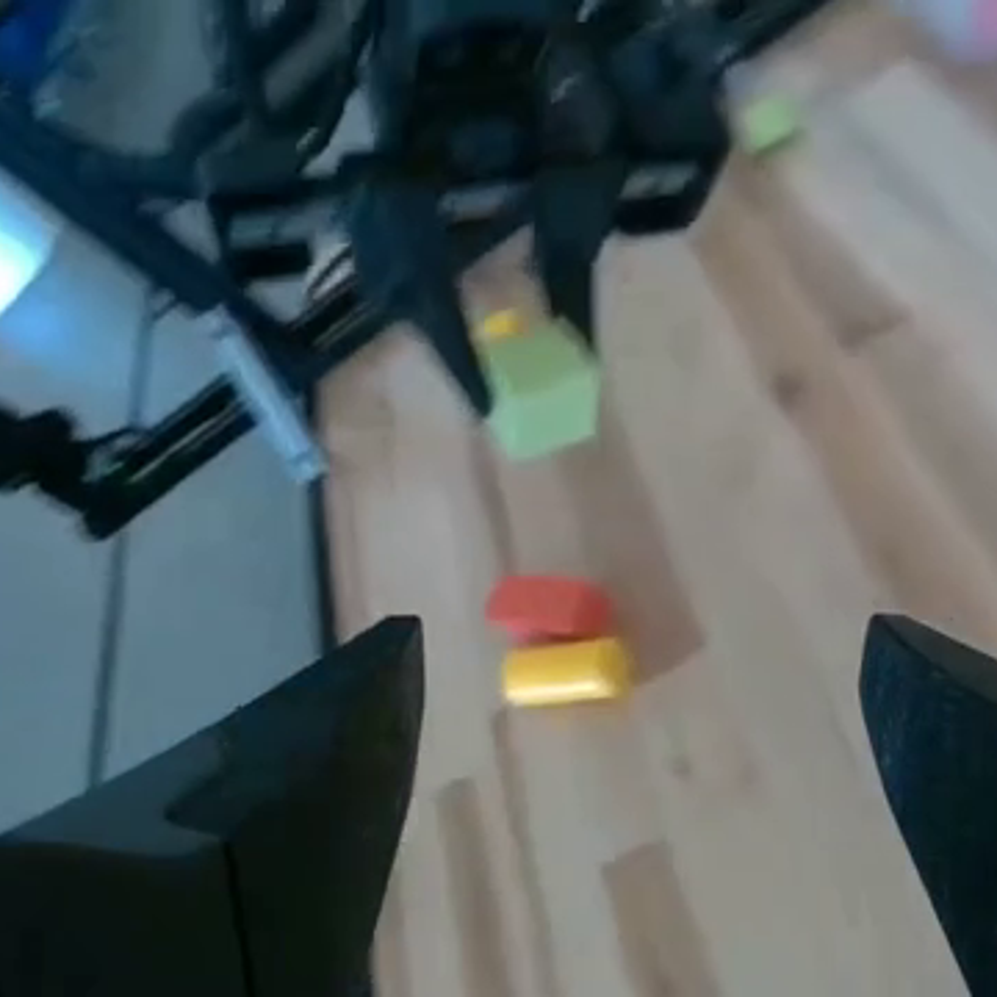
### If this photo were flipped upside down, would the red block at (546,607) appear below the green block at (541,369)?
no

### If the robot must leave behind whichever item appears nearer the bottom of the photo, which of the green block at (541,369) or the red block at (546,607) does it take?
the green block

